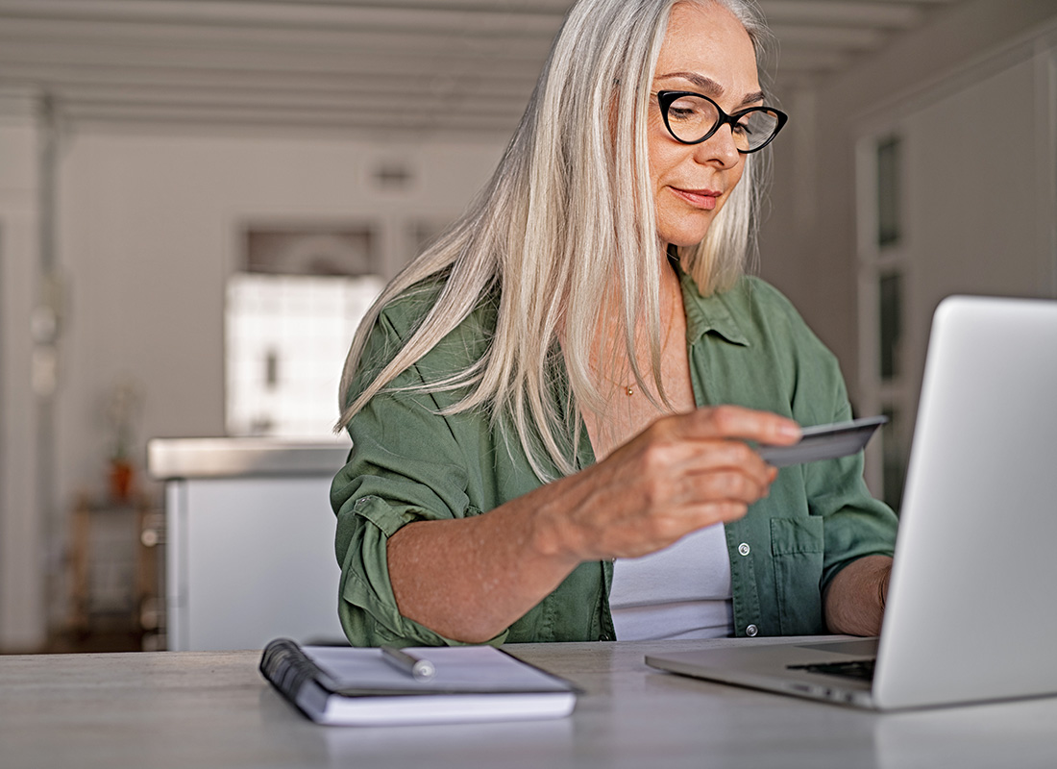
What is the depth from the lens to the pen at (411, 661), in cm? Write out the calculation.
Opposite edges: (381, 654), (434, 674)
Actual span across the line of sight ~ 4.2 cm
Span in the image = sqrt((434 - 381)**2 + (674 - 654)**2) = 57 px
Focal length ~ 1170 px
Depth = focal length * actual span / span in the image = 1170 * 4.2 / 57 = 86.2 cm
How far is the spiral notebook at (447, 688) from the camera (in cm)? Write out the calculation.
Opposite edges: (265, 678), (577, 690)
Actual span across the line of sight ~ 21.6 cm
Span in the image = sqrt((577 - 265)**2 + (690 - 678)**2) = 312 px
Depth = focal length * actual span / span in the image = 1170 * 21.6 / 312 = 81.0 cm
